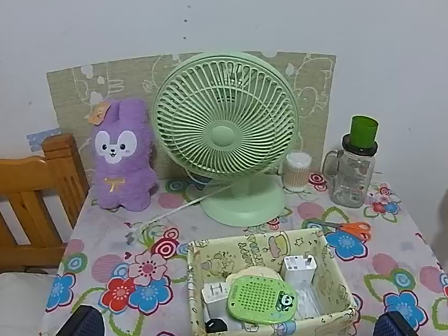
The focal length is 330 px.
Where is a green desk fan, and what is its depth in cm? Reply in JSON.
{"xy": [225, 111], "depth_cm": 42.2}
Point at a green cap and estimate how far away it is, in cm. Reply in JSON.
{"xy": [363, 128], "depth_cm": 54.9}
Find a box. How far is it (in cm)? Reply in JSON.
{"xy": [213, 260], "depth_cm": 46.8}
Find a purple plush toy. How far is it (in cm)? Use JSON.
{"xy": [125, 178], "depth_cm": 60.7}
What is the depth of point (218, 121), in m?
0.431
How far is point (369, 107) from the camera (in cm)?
66.8
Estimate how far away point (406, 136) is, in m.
0.722
